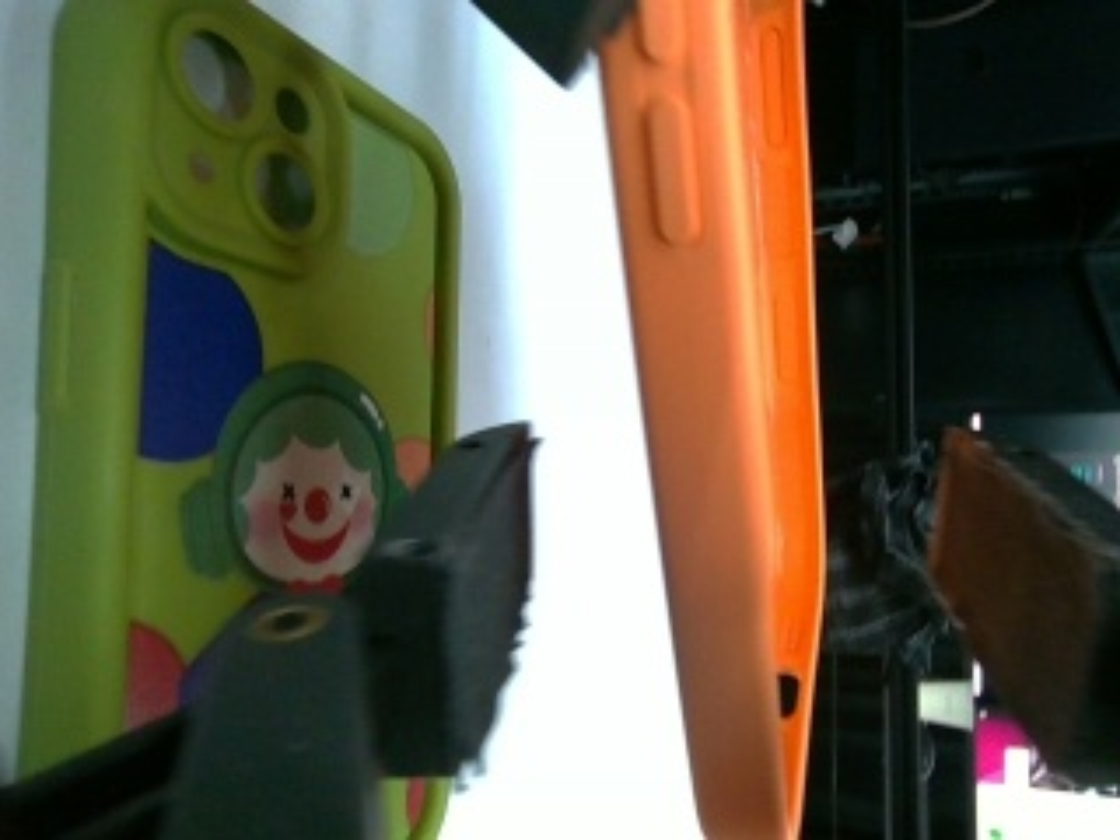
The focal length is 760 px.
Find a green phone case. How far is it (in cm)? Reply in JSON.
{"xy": [246, 376], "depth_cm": 11.5}
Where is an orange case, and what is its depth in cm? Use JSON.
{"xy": [680, 134], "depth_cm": 6.2}
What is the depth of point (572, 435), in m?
0.244
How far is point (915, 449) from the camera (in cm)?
101.7
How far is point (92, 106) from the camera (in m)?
0.095
